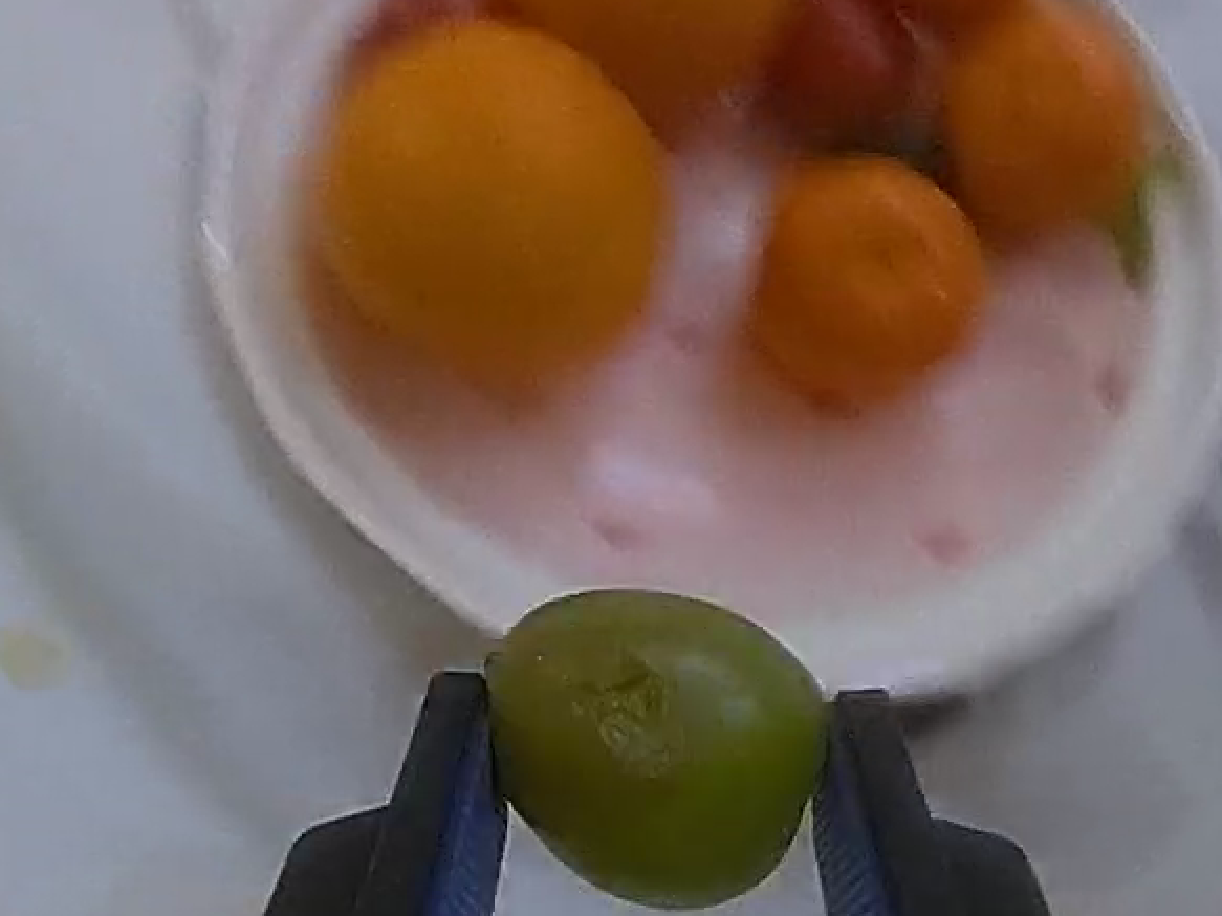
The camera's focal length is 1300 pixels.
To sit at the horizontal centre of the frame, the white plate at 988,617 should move left.
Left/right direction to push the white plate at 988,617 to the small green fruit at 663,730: left.
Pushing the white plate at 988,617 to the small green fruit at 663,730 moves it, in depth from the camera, closer
